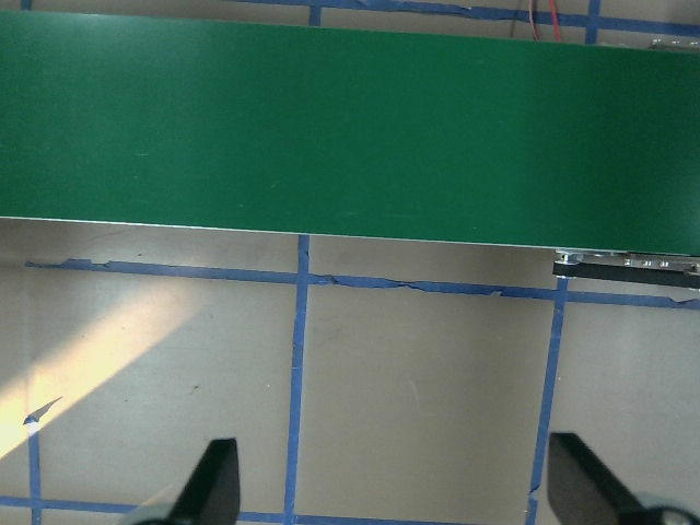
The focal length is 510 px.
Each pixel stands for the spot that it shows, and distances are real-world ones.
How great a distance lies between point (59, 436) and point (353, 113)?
15.90 inches

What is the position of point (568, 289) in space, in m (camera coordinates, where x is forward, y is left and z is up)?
(0.464, -0.197, -0.024)

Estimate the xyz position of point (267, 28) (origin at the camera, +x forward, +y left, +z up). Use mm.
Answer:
(361, 60, 166)

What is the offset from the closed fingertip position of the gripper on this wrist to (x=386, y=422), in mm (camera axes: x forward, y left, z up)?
(320, -21, -94)

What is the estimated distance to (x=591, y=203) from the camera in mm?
379

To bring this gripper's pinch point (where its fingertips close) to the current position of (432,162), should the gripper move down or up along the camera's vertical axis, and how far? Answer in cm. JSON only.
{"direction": "up", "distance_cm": 13.1}

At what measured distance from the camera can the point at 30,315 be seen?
461 millimetres

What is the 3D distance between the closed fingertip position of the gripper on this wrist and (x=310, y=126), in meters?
0.266

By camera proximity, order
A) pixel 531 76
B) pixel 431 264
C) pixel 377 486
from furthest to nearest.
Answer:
pixel 377 486, pixel 431 264, pixel 531 76

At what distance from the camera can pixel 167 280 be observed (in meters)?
0.459

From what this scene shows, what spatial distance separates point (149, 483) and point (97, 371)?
0.394ft

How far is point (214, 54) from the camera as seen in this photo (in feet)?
1.192

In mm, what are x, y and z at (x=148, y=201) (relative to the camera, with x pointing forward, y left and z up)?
(376, 151, 45)

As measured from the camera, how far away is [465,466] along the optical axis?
0.488m

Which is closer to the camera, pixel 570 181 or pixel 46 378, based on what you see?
pixel 570 181

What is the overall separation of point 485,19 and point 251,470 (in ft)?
1.505

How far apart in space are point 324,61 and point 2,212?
0.265 metres

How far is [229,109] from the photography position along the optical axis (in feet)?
1.209

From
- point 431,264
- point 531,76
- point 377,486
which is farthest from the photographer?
point 377,486

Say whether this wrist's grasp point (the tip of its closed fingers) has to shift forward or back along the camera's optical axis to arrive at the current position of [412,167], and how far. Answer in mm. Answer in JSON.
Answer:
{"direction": "forward", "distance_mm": 214}

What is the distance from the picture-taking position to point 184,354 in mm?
469

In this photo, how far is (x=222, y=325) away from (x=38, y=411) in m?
0.194

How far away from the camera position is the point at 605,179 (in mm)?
378

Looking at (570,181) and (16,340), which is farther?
(16,340)

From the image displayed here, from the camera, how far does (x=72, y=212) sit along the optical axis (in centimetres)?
37.8

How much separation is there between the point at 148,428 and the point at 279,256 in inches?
8.12

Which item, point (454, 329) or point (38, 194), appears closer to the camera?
point (38, 194)
